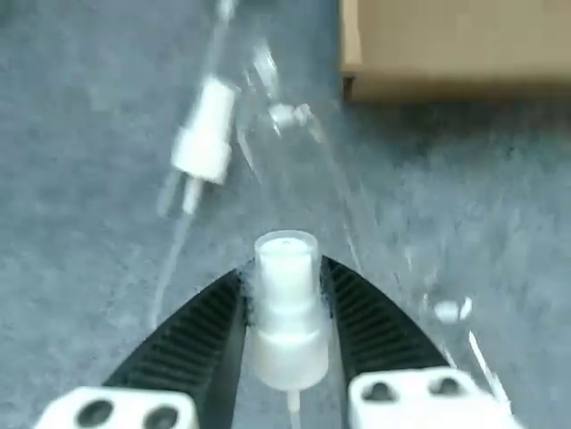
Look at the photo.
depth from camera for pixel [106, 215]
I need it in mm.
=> 193 millimetres or so.
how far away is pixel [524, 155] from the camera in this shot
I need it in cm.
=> About 17.6 centimetres.
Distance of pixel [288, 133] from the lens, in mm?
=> The camera is 183 millimetres from pixel [288, 133].
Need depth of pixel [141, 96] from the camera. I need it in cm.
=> 18.6 centimetres or so.
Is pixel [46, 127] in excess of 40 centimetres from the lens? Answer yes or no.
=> No
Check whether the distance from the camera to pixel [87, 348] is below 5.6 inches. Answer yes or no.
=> No
